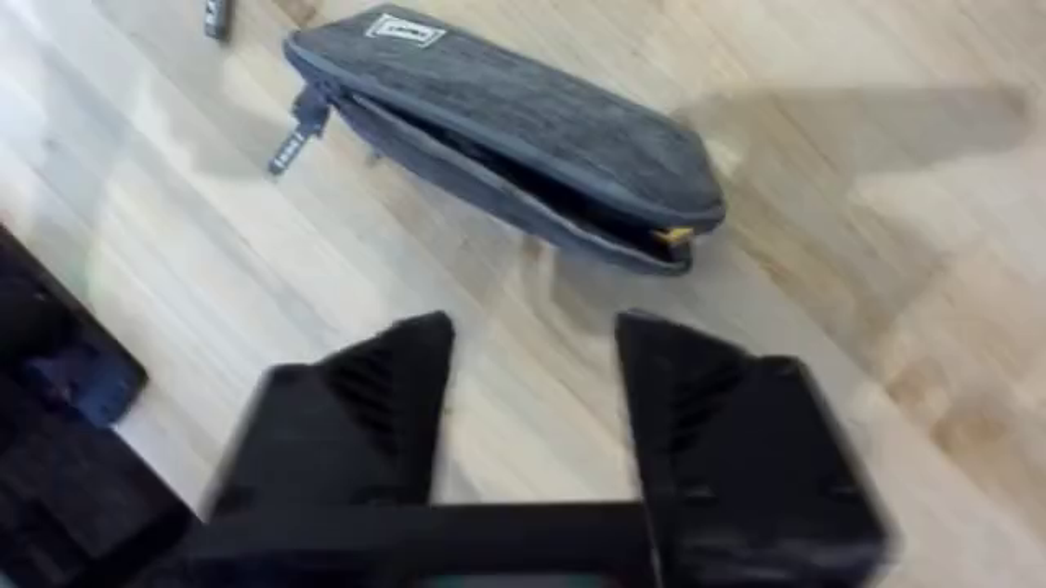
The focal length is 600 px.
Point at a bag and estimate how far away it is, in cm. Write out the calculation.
Location: (567, 160)
Edge pixels: (308, 82), (720, 192)
Apparent size = √((720 - 308)² + (192 - 82)²) = 426 px
Physical size ≈ 19.6 cm
Depth = focal length · physical size / apparent size = 600 · 19.6 / 426 = 27.6 cm
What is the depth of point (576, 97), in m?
0.288
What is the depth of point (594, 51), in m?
0.328
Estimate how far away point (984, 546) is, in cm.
33.8
